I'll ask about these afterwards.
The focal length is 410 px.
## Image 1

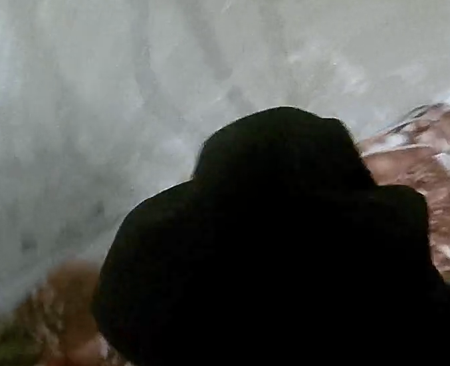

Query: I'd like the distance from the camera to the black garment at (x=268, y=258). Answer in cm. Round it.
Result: 12cm
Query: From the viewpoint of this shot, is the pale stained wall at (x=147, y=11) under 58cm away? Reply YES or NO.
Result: YES
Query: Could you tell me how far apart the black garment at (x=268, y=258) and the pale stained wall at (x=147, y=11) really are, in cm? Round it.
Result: 25cm
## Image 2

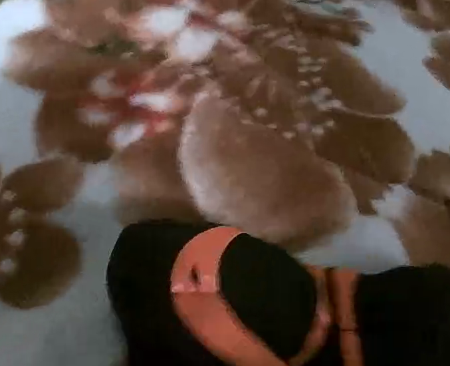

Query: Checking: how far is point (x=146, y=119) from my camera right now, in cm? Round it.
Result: 17cm
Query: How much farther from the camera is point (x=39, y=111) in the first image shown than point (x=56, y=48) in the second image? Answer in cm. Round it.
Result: 11cm
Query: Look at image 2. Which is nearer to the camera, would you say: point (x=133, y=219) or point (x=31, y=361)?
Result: Point (x=31, y=361)
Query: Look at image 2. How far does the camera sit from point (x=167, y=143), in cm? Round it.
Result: 17cm
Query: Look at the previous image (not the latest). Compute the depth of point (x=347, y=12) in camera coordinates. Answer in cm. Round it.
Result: 41cm
